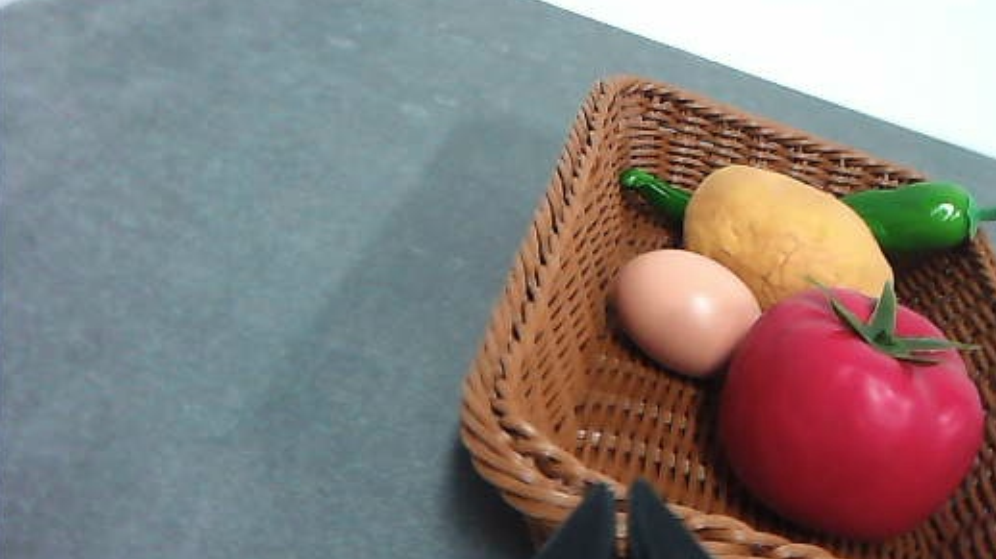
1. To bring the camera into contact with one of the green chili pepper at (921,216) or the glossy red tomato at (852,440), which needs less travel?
the glossy red tomato
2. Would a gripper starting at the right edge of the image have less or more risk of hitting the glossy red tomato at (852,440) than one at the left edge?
more
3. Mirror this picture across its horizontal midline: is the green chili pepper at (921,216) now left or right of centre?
right
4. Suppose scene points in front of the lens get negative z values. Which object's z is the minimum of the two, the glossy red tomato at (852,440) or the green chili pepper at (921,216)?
the green chili pepper
